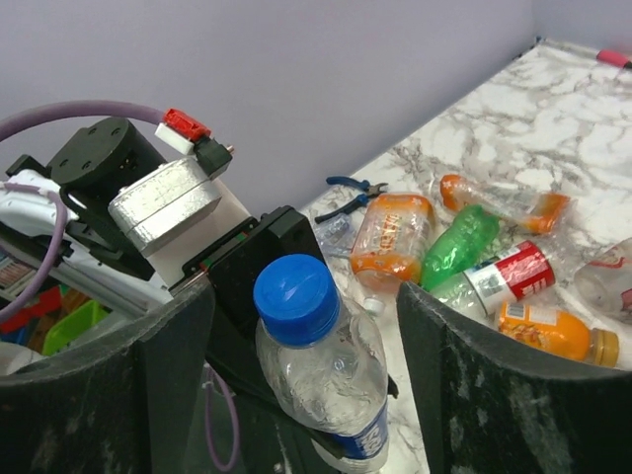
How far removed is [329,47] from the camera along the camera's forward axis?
26.48 inches

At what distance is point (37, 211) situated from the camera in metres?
0.367

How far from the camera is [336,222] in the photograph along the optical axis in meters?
0.696

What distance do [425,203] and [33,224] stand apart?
493 millimetres

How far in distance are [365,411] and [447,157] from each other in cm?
61.3

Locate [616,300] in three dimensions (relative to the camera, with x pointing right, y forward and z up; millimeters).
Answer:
(315, 405, -64)

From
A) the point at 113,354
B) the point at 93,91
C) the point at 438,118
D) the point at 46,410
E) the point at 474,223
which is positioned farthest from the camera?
the point at 438,118

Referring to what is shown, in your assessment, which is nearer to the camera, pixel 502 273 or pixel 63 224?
pixel 63 224

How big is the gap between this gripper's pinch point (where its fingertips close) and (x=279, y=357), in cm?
3.1

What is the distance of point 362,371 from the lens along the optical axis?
16.7 cm

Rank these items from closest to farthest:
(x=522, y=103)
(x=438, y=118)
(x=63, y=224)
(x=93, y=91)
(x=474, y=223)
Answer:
1. (x=63, y=224)
2. (x=474, y=223)
3. (x=93, y=91)
4. (x=522, y=103)
5. (x=438, y=118)

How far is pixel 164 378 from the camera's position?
10.3 cm

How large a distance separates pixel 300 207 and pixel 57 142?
45.7 centimetres

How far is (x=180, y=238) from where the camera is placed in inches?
7.87

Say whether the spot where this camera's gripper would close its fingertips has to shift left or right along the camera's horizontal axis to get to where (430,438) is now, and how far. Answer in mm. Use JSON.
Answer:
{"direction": "right", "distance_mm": 36}

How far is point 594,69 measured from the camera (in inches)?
26.26

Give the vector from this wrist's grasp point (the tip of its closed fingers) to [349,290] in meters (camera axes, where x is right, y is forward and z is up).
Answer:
(0.054, 0.472, -0.062)

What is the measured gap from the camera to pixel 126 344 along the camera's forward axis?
0.088m

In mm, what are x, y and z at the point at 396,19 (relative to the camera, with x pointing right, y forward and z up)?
(138, 686, 394)

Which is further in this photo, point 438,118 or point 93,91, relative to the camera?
point 438,118

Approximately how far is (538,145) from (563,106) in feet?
0.317

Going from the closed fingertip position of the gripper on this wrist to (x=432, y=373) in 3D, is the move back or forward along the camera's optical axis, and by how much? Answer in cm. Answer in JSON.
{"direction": "back", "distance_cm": 4.8}

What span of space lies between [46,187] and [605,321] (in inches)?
24.57

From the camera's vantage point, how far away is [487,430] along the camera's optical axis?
0.068 meters

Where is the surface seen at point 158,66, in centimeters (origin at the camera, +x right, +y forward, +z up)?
(-24.9, 59.4, 26.8)

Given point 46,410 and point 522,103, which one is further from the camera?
point 522,103

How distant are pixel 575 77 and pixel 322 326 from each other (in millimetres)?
773
